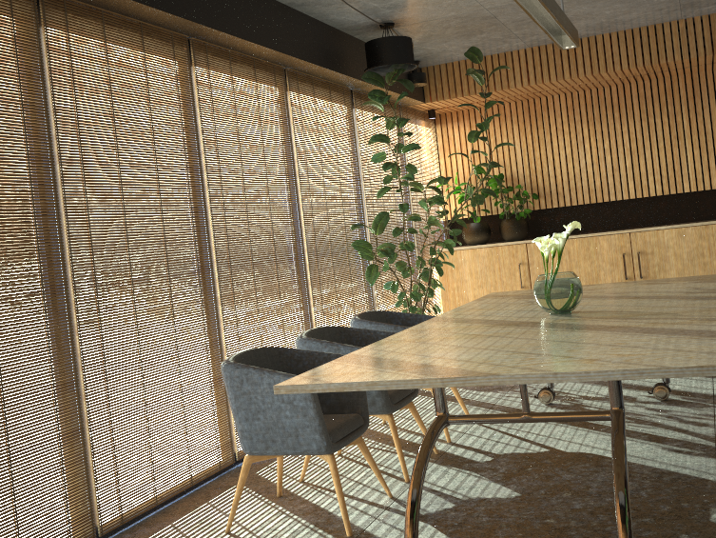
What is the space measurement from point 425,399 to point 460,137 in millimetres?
4602

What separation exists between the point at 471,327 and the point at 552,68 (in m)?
5.54

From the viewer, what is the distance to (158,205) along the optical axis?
5480mm

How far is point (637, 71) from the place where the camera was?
373 inches

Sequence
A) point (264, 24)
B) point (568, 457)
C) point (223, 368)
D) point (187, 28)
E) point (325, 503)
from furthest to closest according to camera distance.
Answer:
point (264, 24) > point (187, 28) > point (568, 457) > point (325, 503) > point (223, 368)

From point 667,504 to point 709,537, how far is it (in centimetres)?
49

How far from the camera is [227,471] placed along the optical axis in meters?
5.97

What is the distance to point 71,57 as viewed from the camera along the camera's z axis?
4.84m

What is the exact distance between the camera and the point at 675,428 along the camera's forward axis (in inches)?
224

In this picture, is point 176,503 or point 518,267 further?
point 518,267

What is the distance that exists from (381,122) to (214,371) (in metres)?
4.39

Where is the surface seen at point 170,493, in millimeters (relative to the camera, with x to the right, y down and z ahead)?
(-1166, 1397, 5355)

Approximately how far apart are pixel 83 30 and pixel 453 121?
22.6ft

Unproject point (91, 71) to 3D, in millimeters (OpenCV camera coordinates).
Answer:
(-1573, -1164, 4998)

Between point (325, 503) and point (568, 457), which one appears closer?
point (325, 503)

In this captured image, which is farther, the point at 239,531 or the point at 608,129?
the point at 608,129

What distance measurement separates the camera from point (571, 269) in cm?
1013

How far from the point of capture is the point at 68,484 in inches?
180

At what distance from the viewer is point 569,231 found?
502 cm

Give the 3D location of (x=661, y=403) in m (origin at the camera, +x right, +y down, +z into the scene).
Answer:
(2.33, 1.03, 6.46)

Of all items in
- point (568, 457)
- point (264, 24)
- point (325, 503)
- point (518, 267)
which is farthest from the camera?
point (518, 267)

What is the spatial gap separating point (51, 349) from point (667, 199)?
26.7ft

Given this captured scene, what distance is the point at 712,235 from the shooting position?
949 centimetres
